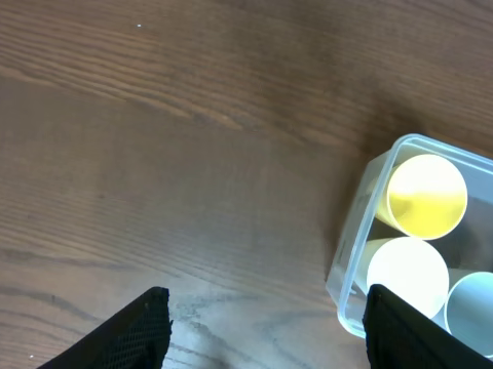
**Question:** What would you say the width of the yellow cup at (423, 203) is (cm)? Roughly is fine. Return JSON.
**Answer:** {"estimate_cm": 8}

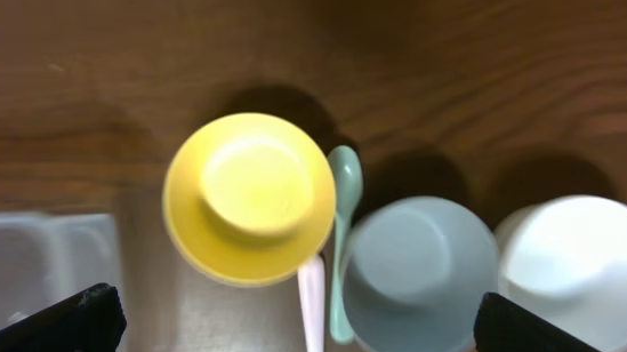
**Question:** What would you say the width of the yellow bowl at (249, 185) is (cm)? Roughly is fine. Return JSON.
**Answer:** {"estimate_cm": 12}

